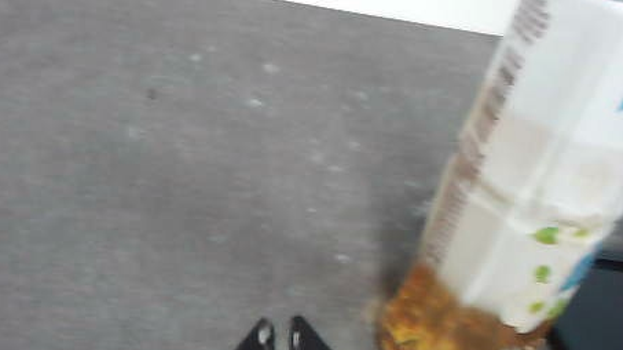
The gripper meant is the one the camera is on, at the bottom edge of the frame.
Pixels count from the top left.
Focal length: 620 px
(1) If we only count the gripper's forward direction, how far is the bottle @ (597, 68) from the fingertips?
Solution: 8.1cm
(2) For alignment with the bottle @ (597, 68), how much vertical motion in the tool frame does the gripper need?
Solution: up 3.9cm
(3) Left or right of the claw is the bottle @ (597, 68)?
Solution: right
